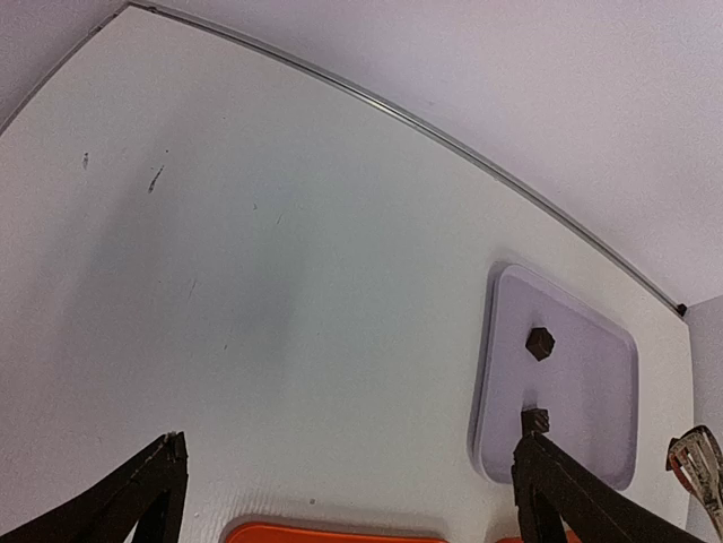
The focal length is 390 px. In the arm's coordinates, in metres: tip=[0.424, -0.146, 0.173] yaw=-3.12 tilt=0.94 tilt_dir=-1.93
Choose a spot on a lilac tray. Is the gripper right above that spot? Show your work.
Lilac tray: pixel (585, 384)
Going straight down, the gripper lands at: (237, 435)
Offset right in the image ~ 0.384 m
Offset up in the image ~ 0.033 m
Image right, in the arm's axes = (cos(yaw), sin(yaw)) = (cos(-3.12), sin(-3.12)) = (-1.000, -0.022)
Image up, in the arm's axes = (-sin(yaw), cos(yaw)) = (0.022, -1.000)
Move = offset right * image right + offset up * image up = 0.384 * (-1.000, -0.022) + 0.033 * (0.022, -1.000) = (-0.383, -0.041) m
Target = tip + move = (0.424, -0.146) + (-0.383, -0.041) = (0.041, -0.187) m
Distance to move = sqrt((-0.383)**2 + (-0.041)**2) = 0.385 m
Lined up (within 0.02 m)? 0.385 >= 0.02, so no
